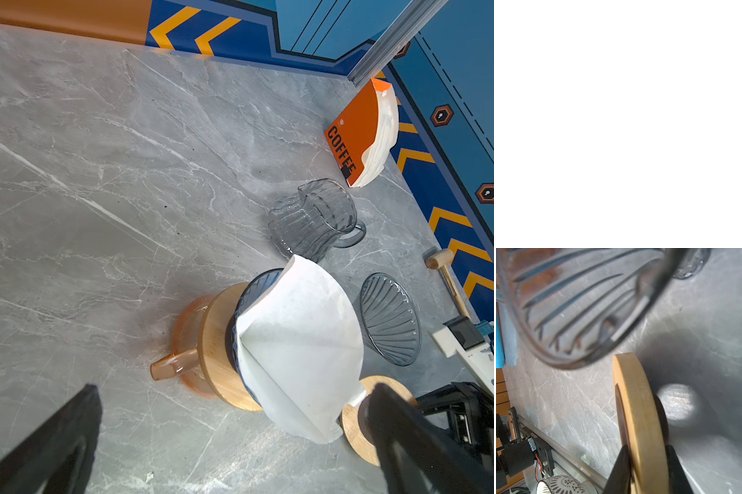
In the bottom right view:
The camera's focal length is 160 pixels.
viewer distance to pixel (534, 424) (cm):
46.4
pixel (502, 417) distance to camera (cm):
59.9
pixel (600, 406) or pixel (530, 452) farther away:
pixel (530, 452)
